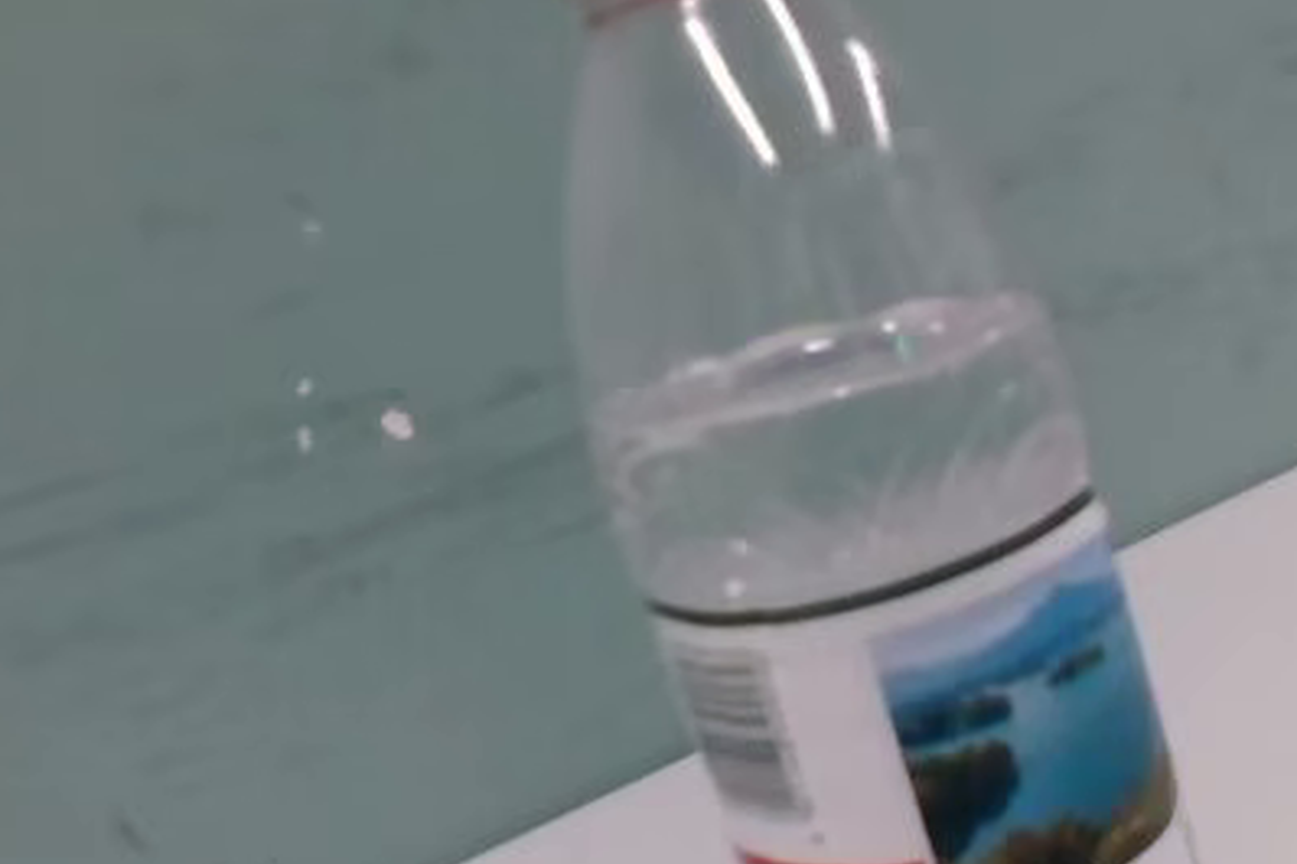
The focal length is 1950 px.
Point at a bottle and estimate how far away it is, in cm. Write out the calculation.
Location: (839, 438)
Edges: (621, 533), (1068, 390)
Span in pixels = sqrt((1068 - 621)**2 + (533 - 390)**2) = 469 px
True span ~ 6.1 cm
Distance = focal length * true span / span in pixels = 1950 * 6.1 / 469 = 25.4 cm
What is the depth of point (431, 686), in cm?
55.1
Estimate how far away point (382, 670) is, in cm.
54.4
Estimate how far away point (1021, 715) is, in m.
0.24
